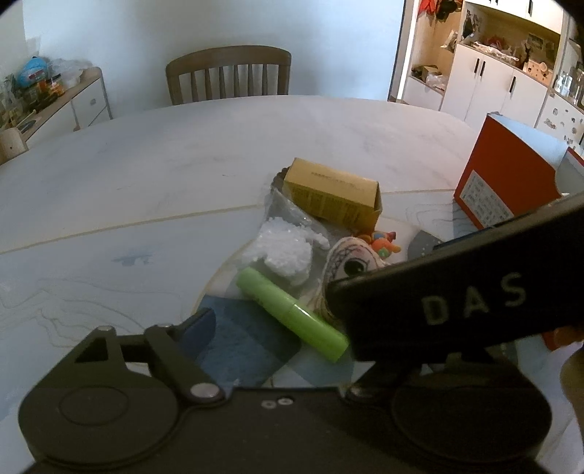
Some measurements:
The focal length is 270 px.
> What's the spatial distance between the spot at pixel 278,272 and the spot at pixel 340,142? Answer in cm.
roughly 23.9 cm
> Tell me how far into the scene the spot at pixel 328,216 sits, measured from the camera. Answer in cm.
roughly 19.3 cm
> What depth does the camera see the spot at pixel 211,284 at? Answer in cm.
roughly 17.3 cm
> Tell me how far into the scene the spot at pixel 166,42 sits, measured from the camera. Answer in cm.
roughly 65.4 cm
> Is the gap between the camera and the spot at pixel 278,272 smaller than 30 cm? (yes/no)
yes
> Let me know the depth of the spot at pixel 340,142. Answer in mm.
roughly 330 mm
